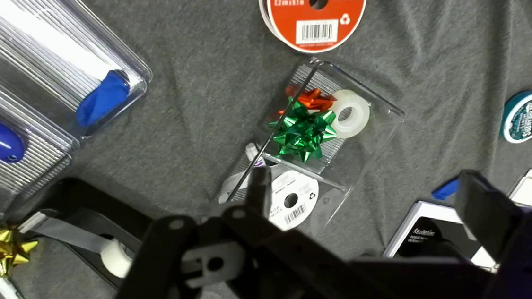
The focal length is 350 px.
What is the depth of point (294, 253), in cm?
8.9
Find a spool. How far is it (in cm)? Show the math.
Pixel: (312, 4)
Edges: (261, 13), (362, 13)
Span in pixels = 362 - 261 = 101 px
Physical span ~ 9.7 cm
Depth = focal length * physical span / span in pixels = 350 * 9.7 / 101 = 33.6 cm
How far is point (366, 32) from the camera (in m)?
0.37
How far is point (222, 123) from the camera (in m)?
0.37
